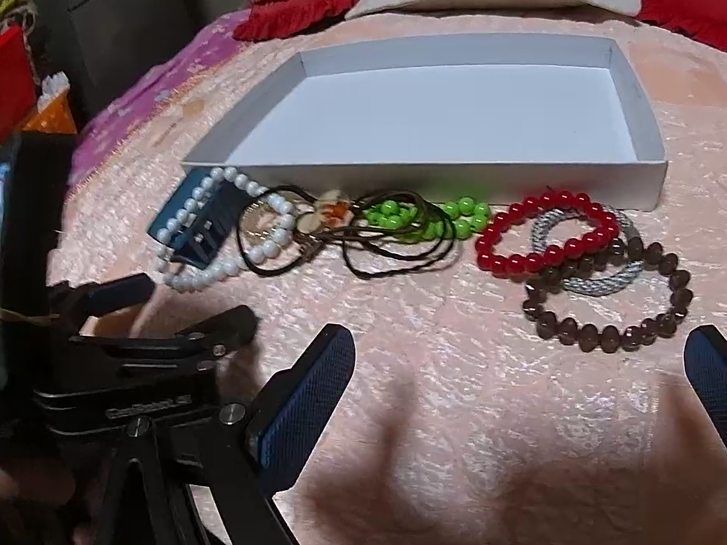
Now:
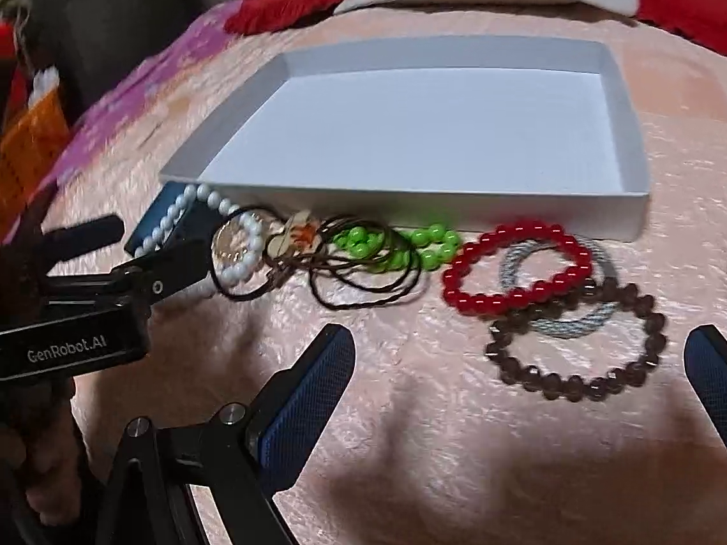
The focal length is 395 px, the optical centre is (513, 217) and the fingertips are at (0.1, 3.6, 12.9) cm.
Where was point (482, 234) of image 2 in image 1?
[511, 205]
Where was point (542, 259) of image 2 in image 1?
[568, 227]
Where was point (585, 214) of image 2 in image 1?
[606, 184]
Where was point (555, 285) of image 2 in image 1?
[586, 243]
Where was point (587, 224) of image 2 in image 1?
[609, 194]
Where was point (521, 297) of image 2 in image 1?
[555, 254]
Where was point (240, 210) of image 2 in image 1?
[268, 192]
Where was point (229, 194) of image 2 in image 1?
[256, 176]
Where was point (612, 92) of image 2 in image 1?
[622, 82]
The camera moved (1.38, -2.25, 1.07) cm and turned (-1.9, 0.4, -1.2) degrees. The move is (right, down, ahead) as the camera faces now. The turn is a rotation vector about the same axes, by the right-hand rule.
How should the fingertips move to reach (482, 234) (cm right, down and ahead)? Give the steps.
In image 1: (511, 205)
Lens distortion: small
Without the rotation = (511, 205) rotated by (1.9, -0.4, 1.2) degrees = (509, 192)
Disparity in y = 192 - 234 = -42 px
Pixels from centre = 192 - 217 = -25 px
Depth = (focal length × move down - pixels from centre × move ahead) / disparity = (395 × (-2.25) - (-25) × 1.07) / (-42) = (-888.75 - (-26.75)) / (-42) = -862 / (-42) = 20.5 cm
Right of the camera = (x - centre x) × depth / focal length = (482 - 513) × 20.5 / 395 = -1.6 cm
Down from the camera = (y - centre y) × depth / focal length = (234 - 217) × 20.5 / 395 = 0.9 cm
Offset = (right, down, depth) - fingertips = (-1.6, 0.9, 20.5) - (0.1, 3.6, 12.9) = (-1.7, -2.7, 7.6) cm
Between the fingers? no
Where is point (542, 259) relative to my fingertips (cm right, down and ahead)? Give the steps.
In image 1: (568, 227)
Lens distortion: small
Without the rotation = (568, 227) rotated by (1.9, -0.4, 1.2) degrees = (565, 215)
Disparity in y = 215 - 259 = -44 px
Pixels from centre = 215 - 217 = -2 px
Depth = (focal length × move down - pixels from centre × move ahead) / disparity = (395 × (-2.25) - (-2) × 1.07) / (-44) = (-888.75 - (-2.14)) / (-44) = -886.61 / (-44) = 20.2 cm
Right of the camera = (x - centre x) × depth / focal length = (542 - 513) × 20.2 / 395 = 1.5 cm
Down from the camera = (y - centre y) × depth / focal length = (259 - 217) × 20.2 / 395 = 2.1 cm
Offset = (right, down, depth) - fingertips = (1.5, 2.1, 20.2) - (0.1, 3.6, 12.9) = (1.4, -1.5, 7.3) cm
Between the fingers? no
